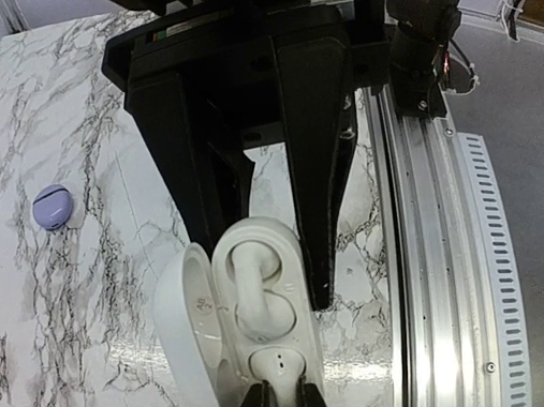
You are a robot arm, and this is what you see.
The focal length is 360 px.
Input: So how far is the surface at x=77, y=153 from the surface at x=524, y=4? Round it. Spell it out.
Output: Seventy-nine centimetres.
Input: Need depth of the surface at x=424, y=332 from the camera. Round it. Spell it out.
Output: Twenty-nine centimetres.
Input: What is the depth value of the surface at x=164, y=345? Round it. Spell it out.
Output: Eight centimetres.
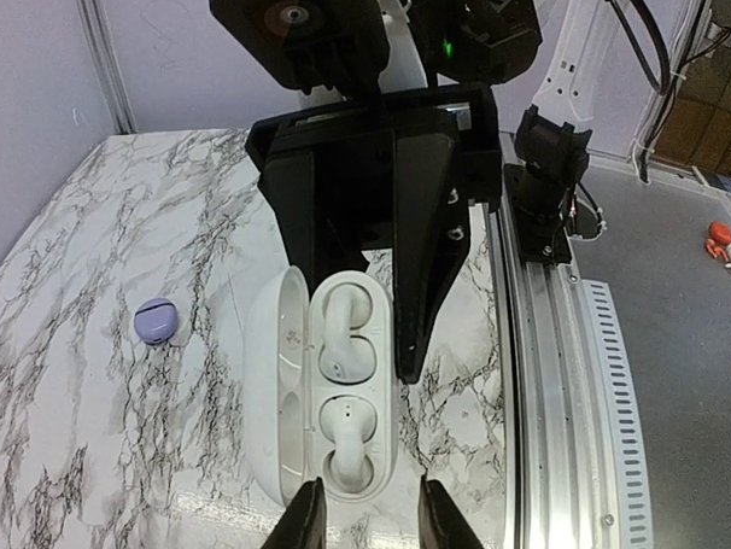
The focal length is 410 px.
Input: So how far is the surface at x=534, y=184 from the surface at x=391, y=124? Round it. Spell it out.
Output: Thirty-nine centimetres.
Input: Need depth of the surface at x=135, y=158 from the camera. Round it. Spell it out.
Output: Sixty-one centimetres.
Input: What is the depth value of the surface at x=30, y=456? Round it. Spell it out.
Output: Twenty-eight centimetres.
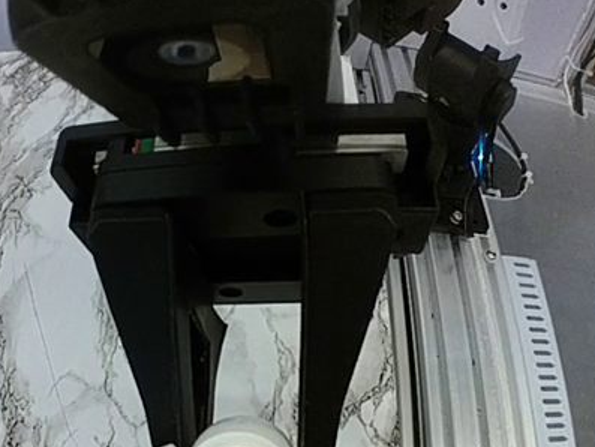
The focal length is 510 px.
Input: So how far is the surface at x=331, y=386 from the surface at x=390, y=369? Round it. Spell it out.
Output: Twenty-seven centimetres.
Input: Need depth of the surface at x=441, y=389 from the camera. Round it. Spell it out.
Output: Thirty-five centimetres.
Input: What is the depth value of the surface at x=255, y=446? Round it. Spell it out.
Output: Nine centimetres.
